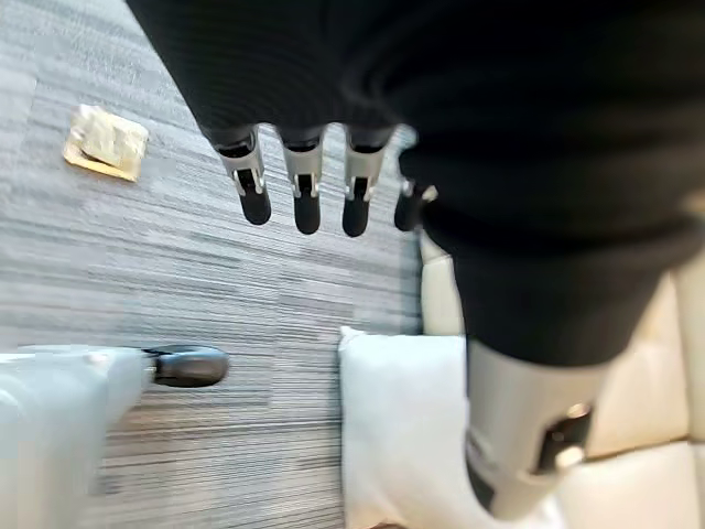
Say whether the spot at (x=660, y=272) is located less than 0.092 metres from the camera that shot this. Reply YES or NO.
YES
Say whether the spot at (x=389, y=325) is located less than 0.41 metres from the camera that shot this. Reply YES or NO.
NO
Say whether the spot at (x=13, y=169) is located less than 1 metre from the camera that shot this. Reply YES or NO.
YES
Say whether the spot at (x=400, y=323) is located less than 1.9 metres from the camera that shot this. Reply YES or NO.
YES
